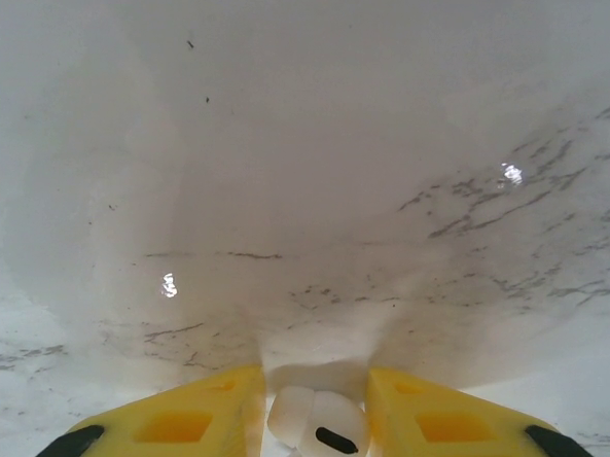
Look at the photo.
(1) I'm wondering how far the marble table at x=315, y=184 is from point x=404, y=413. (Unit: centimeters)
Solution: 4.1cm
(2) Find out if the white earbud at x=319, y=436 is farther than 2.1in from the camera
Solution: yes
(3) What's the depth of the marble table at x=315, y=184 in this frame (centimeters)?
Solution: 6.7cm
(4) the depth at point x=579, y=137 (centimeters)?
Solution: 6.2cm
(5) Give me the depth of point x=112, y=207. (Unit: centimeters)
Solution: 7.1cm
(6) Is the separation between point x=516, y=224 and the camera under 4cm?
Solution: no
